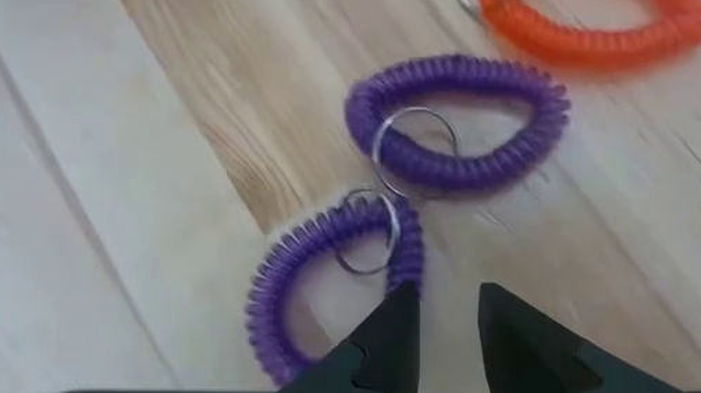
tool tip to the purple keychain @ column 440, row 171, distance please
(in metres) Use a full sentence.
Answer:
From the fingertips, the distance to the purple keychain @ column 440, row 171 comes to 0.032 meters.
